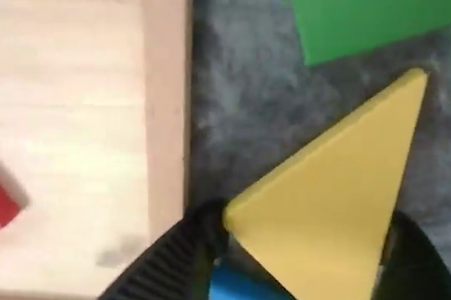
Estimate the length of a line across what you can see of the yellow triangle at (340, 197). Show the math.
Actual size ≈ 4.0 cm
Opposite edges: (263, 178), (391, 211)
Size in pixels = √((391 − 263)² + (211 − 178)²) = 132 px
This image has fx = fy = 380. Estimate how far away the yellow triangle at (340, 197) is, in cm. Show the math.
Distance = focal length × actual size / size in pixels = 380 × 4.0 / 132 = 11.5 cm
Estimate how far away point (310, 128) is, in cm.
12.1
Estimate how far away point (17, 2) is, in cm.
10.6
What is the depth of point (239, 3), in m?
0.108
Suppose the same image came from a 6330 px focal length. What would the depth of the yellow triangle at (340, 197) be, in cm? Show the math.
Distance = focal length × actual size / size in pixels = 6330 × 4.0 / 132 = 191.8 cm
